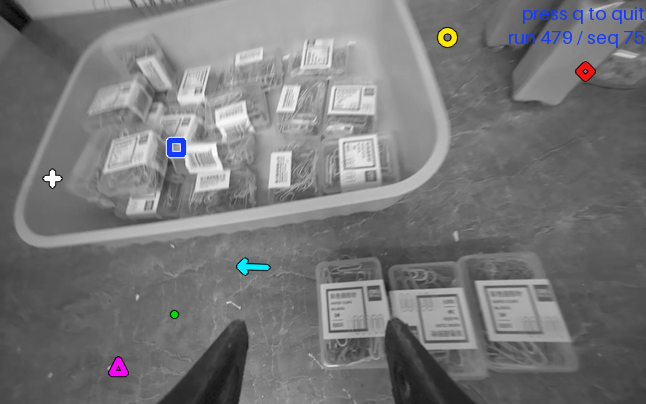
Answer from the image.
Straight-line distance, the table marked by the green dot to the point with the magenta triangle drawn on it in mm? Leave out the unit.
60
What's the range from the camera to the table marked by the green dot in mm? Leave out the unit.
211
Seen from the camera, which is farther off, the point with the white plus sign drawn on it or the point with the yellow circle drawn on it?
point with the yellow circle drawn on it
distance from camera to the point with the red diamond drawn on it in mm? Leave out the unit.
192
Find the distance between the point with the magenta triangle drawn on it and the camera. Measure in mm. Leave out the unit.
202
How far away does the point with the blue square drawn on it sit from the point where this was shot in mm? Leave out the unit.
210
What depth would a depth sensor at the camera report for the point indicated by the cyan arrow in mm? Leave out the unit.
218
